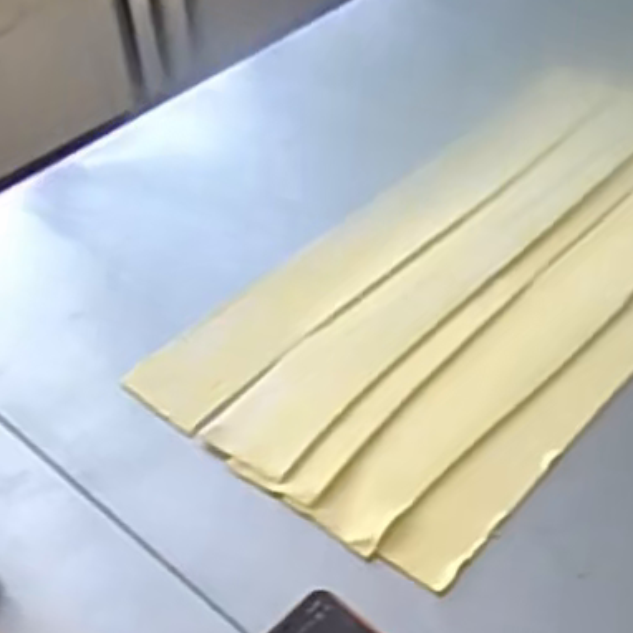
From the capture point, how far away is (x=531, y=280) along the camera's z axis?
91.1 centimetres

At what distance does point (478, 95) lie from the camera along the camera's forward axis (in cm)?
122.5

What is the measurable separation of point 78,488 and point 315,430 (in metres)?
0.185

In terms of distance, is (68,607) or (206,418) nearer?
(68,607)

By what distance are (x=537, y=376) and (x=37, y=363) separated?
1.375ft

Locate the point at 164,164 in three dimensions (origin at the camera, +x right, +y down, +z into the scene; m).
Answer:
(-0.145, -0.144, 1.039)

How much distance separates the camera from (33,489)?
2.568 ft

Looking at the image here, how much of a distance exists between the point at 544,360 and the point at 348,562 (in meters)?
0.251

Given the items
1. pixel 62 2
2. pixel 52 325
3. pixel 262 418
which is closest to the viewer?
pixel 262 418

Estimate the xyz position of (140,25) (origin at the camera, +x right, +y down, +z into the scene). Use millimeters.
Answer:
(-361, -598, 2268)

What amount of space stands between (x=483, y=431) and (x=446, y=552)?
116 mm

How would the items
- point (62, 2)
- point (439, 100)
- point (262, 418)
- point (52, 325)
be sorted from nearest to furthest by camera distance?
point (262, 418), point (52, 325), point (439, 100), point (62, 2)

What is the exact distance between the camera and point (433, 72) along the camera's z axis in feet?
4.125

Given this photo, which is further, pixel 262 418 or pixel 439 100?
pixel 439 100

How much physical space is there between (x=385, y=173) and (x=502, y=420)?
1.187 ft

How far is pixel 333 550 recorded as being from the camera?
73.4 cm

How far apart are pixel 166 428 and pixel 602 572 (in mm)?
358

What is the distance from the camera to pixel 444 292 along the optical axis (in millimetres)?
900

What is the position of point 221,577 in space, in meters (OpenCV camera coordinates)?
(-0.068, 0.185, 0.721)

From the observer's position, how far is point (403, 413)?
0.817 m

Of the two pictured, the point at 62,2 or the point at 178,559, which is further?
the point at 62,2

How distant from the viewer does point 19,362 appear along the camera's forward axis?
89.0 cm

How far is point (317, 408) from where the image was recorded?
0.821 metres
